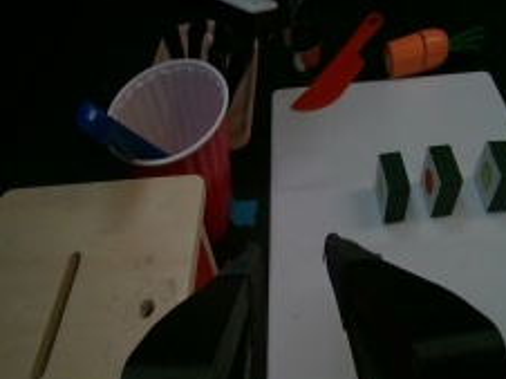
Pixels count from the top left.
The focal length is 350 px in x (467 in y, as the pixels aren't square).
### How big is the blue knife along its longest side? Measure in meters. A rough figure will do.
0.06m

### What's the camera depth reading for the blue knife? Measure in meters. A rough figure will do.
0.20m

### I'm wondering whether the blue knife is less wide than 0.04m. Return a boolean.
true

